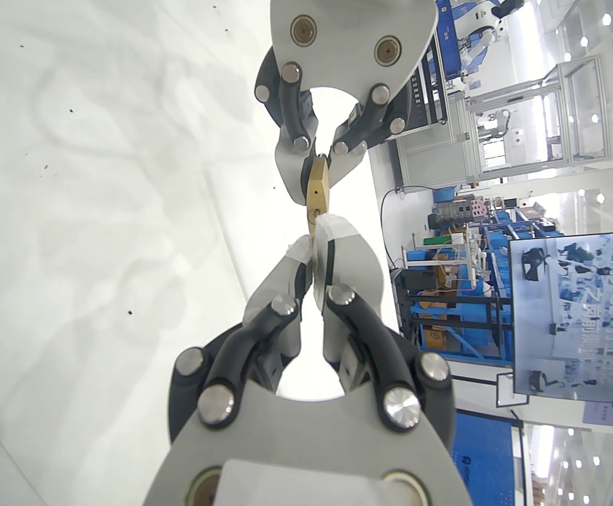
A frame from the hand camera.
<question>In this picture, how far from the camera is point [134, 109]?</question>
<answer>7.0 inches</answer>
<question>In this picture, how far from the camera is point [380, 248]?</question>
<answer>22.7 inches</answer>
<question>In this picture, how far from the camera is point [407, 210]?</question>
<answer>143.4 inches</answer>
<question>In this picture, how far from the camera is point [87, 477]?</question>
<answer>6.1 inches</answer>
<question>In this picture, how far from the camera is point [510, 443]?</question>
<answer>98.0 inches</answer>
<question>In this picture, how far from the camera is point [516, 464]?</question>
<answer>91.4 inches</answer>
